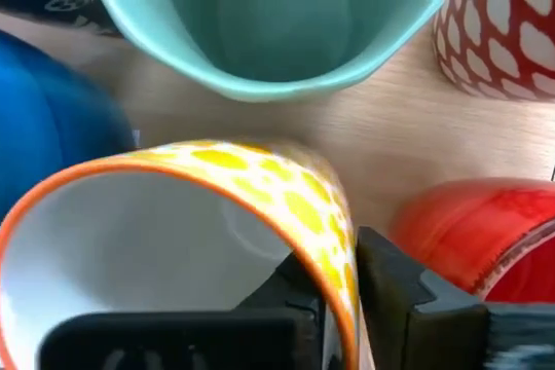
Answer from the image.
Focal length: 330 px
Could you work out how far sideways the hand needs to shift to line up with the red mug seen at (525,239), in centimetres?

4.0 centimetres to the right

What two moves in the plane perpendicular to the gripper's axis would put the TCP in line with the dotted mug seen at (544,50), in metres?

0.056 metres to the right; 0.059 metres up

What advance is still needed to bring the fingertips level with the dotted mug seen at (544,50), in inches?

0.3 inches

